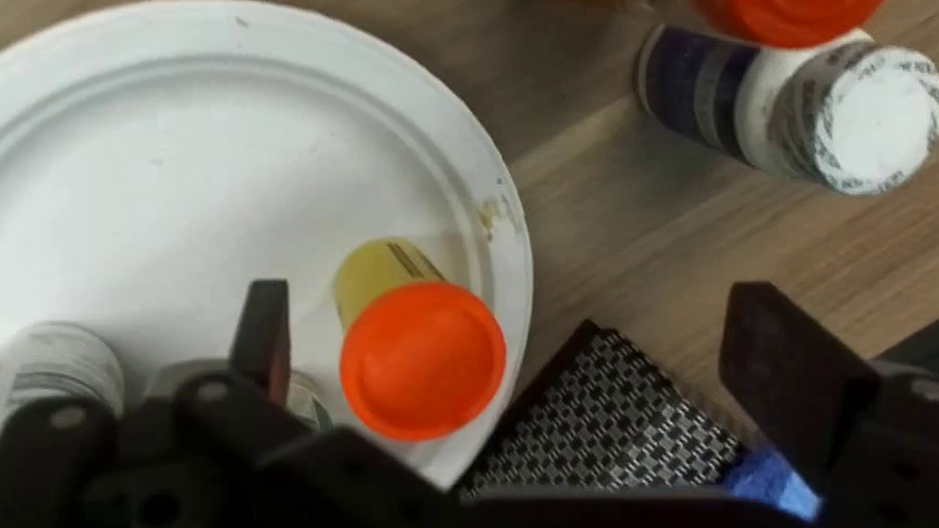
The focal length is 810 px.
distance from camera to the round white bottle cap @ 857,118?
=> Roughly 0.211 meters.
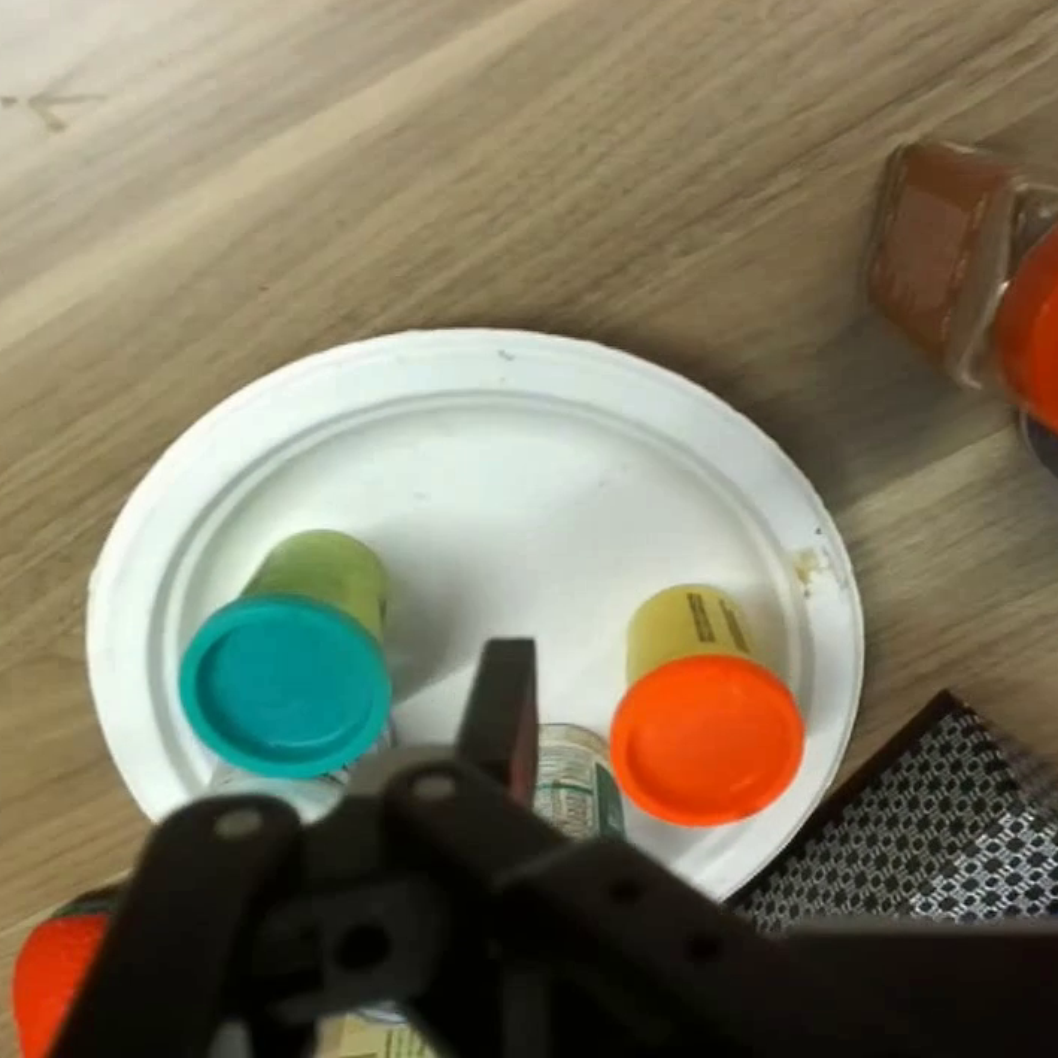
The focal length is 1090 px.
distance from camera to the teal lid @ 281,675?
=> Roughly 0.272 meters.
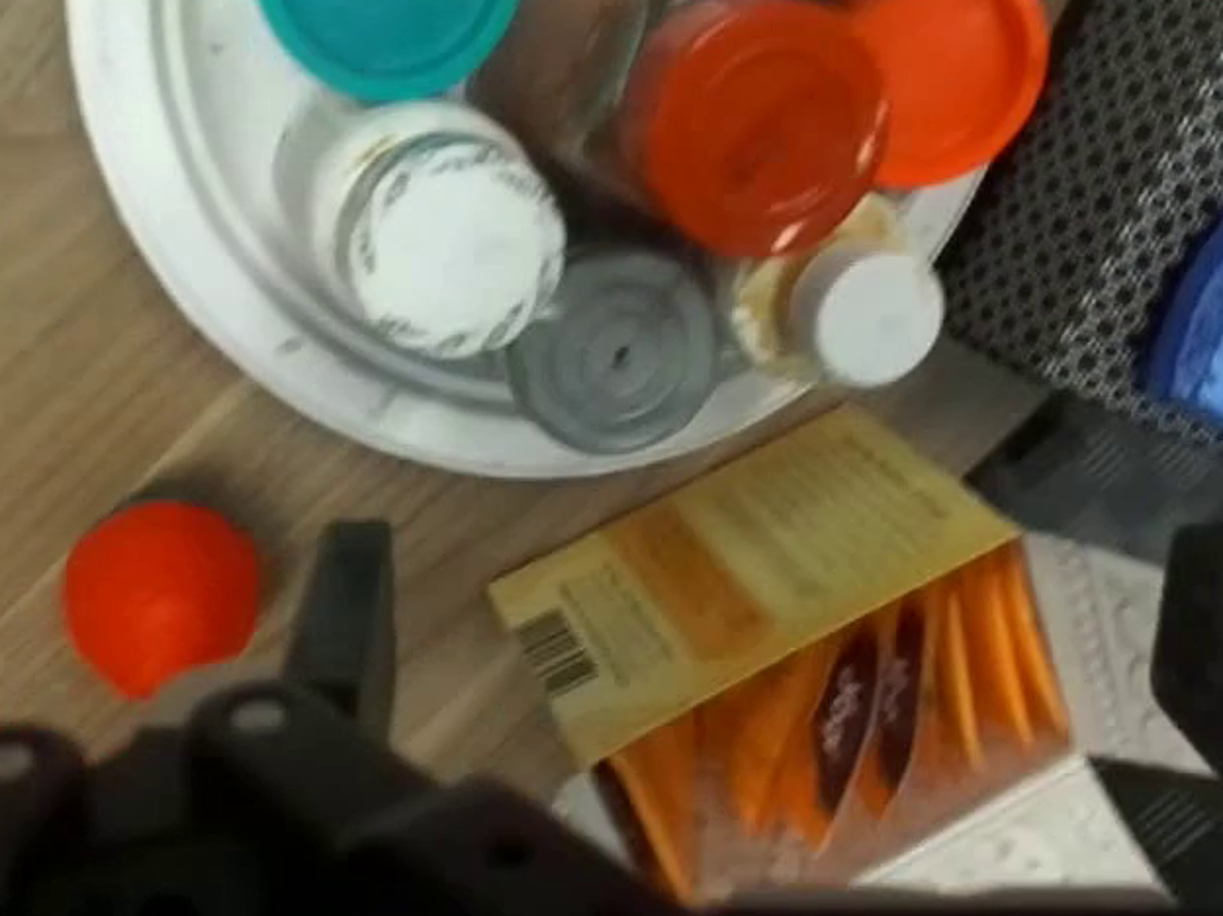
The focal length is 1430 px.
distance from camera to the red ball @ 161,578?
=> Roughly 0.307 meters.
